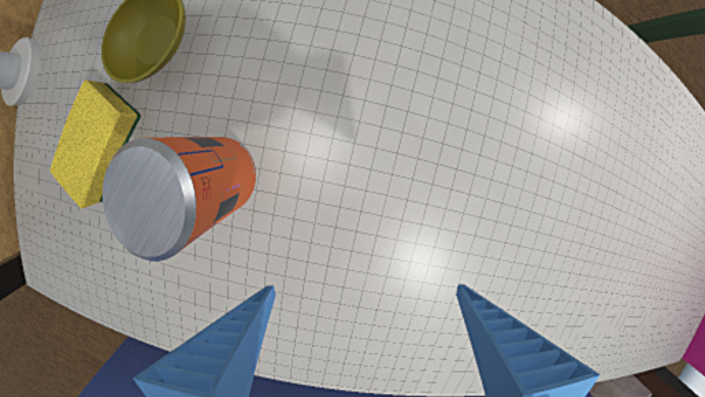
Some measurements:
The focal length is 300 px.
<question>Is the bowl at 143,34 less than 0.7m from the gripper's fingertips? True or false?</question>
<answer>True.</answer>
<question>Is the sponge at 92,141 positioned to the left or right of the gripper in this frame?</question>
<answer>Left.</answer>
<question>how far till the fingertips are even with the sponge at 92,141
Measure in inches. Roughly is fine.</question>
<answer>Around 3in.</answer>
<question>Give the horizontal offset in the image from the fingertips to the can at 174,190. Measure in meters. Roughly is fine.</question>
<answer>0.09m to the left.</answer>
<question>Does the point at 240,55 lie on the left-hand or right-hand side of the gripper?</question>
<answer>Left.</answer>
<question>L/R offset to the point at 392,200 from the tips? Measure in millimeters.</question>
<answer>23mm to the right.</answer>
